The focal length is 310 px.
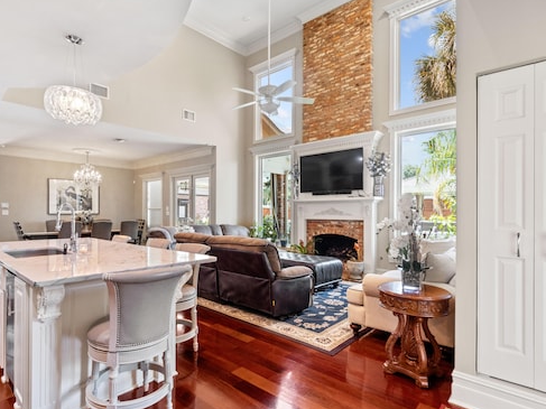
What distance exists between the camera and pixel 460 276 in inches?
89.7

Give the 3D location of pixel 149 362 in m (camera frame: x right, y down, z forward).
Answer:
(-0.90, 1.15, 2.22)

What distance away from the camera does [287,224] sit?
25.7ft

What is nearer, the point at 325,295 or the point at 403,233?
the point at 403,233

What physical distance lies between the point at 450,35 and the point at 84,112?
599 cm

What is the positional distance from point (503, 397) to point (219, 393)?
6.04ft

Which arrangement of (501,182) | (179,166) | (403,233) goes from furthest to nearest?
(179,166) → (403,233) → (501,182)

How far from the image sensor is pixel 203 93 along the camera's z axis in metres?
7.54

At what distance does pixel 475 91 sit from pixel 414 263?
4.25ft

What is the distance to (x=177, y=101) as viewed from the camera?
6919 mm

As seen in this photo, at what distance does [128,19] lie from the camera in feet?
8.89

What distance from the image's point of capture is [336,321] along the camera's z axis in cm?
371

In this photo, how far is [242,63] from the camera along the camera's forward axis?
8723 mm

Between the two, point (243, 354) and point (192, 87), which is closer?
point (243, 354)

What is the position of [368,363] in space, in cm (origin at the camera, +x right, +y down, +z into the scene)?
(80, 136, 275)

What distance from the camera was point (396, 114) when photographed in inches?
241

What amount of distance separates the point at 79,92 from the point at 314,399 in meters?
3.71

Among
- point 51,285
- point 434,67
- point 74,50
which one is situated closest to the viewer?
point 51,285

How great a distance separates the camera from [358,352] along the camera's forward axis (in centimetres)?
296

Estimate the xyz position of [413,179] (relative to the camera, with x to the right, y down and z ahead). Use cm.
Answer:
(254, -45, 598)

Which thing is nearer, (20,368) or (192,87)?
(20,368)

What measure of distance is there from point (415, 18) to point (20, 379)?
751 centimetres

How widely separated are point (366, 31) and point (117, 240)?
19.9 ft
